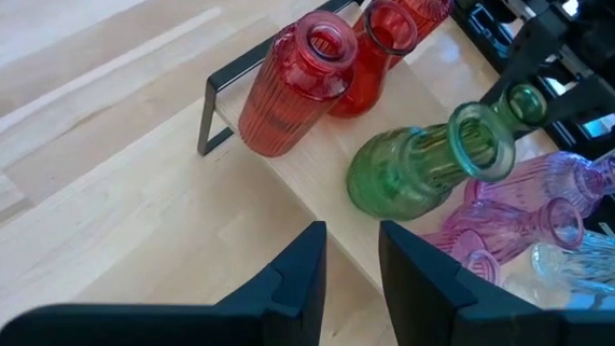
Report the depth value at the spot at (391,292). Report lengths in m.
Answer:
Close to 0.090 metres.
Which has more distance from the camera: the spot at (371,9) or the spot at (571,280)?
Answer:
The spot at (571,280) sits farther back.
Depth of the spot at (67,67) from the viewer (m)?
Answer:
Approximately 0.396 metres.
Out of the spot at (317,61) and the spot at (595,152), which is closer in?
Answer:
The spot at (317,61) is closer.
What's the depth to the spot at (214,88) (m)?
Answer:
The camera is 0.262 metres from the spot at (214,88).
